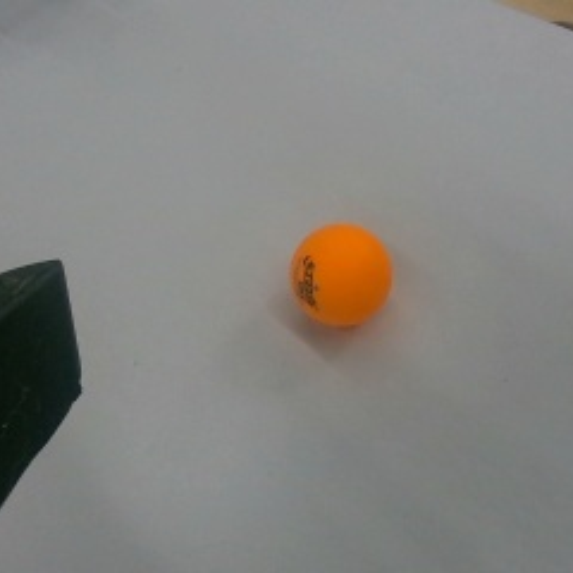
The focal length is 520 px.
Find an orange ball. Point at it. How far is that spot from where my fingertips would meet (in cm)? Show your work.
Where the fingertips would meet: pixel (336, 316), depth: about 11.2 cm
Orange ball: pixel (340, 268), depth: about 18.8 cm
Forward = object depth - fingertip depth = 18.8 - 11.2 = 7.6 cm
Right of the fingertips: about 0.7 cm
Down from the fingertips: about -1.3 cm
Straight-line distance = sqrt(forward^2 + right^2 + down^2) = sqrt(7.6^2 + 0.7^2 + (-1.3)^2) = 7.7 cm
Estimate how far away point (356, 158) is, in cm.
26.5
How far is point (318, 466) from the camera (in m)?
0.188
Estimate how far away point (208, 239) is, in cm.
24.5
